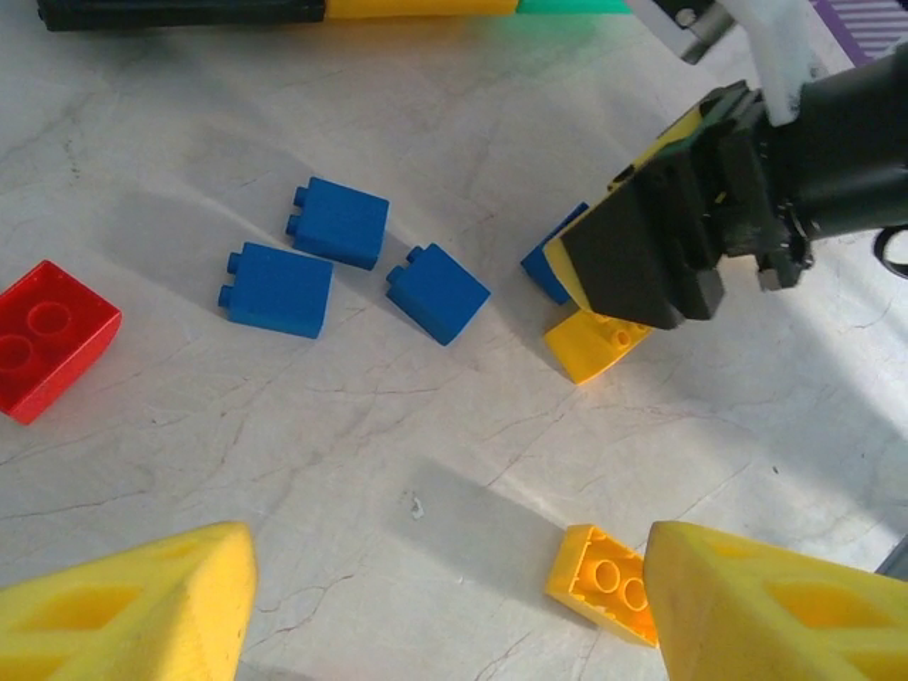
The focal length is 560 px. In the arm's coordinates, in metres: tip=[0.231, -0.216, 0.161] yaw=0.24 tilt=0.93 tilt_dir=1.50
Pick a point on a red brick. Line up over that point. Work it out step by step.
Red brick: at (50, 338)
Spot straight below the gripper: (309, 573)
Error right in the picture: about -0.098 m
Error up in the picture: about 0.073 m
Picture right, in the arm's axes = (cos(yaw), sin(yaw)) = (cos(0.24), sin(0.24)) = (0.971, 0.238)
Picture up, in the arm's axes = (-sin(yaw), cos(yaw)) = (-0.238, 0.971)
Move = error right * picture right + error up * picture up = -0.098 * (0.971, 0.238) + 0.073 * (-0.238, 0.971) = (-0.113, 0.048) m
New position = tip + move = (0.231, -0.216) + (-0.113, 0.048) = (0.118, -0.168) m
Distance to move = sqrt((-0.113)^2 + 0.048^2) = 0.123 m
Lined up before moving (within 0.02 m)? 0.123 >= 0.02, so no
